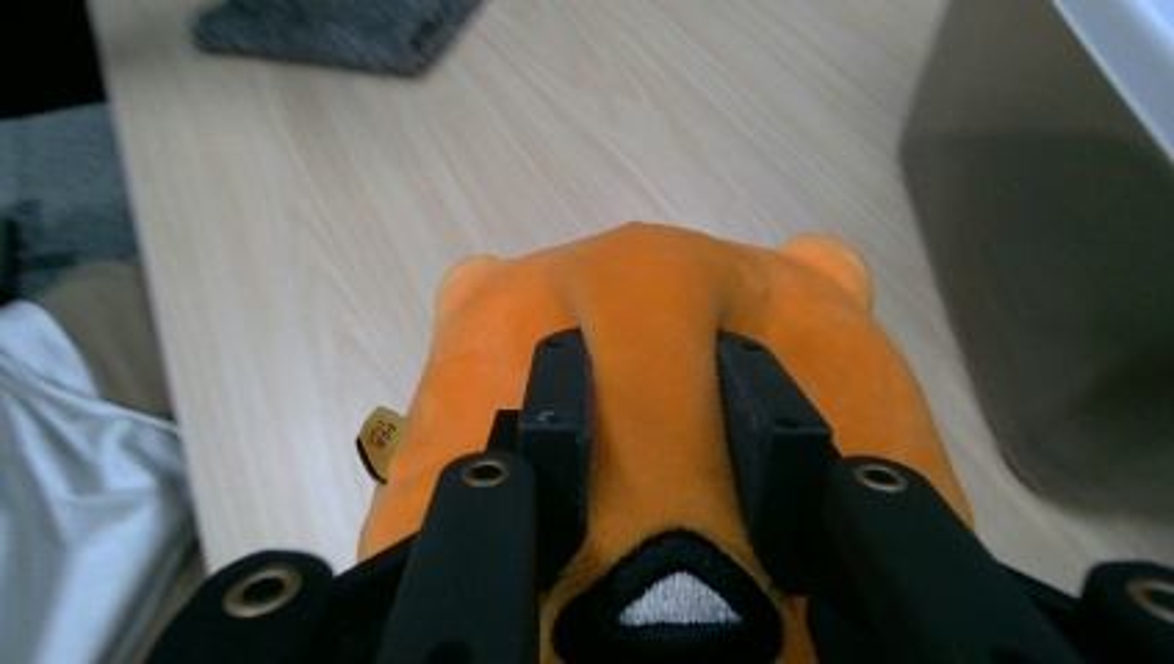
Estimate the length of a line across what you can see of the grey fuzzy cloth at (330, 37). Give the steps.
Physical size ≈ 15.5 cm
Opposite edges: (195, 37), (452, 37)
Size in pixels = 452 − 195 = 257 px
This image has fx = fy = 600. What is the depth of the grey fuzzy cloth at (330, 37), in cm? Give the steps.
Depth = focal length × physical size ÷ size in pixels = 600 × 15.5 ÷ 257 = 36.2 cm
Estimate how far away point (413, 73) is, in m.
0.350
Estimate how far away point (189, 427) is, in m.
0.233
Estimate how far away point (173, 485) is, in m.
0.302
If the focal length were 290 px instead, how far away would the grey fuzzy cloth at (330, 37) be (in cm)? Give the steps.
Depth = focal length × physical size ÷ size in pixels = 290 × 15.5 ÷ 257 = 17.5 cm
